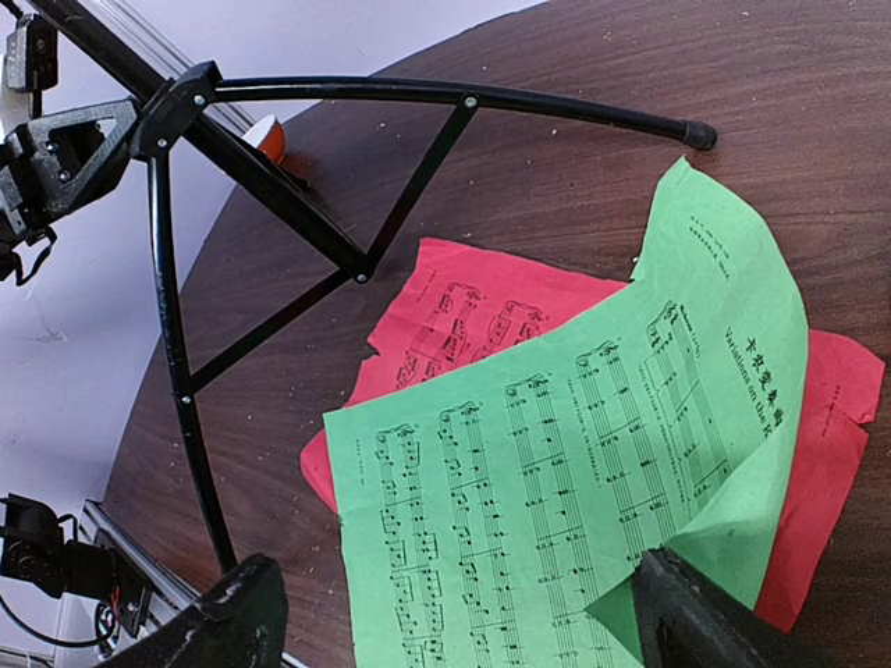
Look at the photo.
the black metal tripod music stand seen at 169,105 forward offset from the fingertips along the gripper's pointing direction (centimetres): 17.5
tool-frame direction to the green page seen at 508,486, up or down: down
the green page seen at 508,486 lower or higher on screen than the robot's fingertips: higher
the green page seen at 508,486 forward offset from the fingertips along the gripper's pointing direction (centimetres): 11.9
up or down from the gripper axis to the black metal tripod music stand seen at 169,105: up
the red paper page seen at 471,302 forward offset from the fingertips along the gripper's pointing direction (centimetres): 22.1
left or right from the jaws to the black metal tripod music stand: left
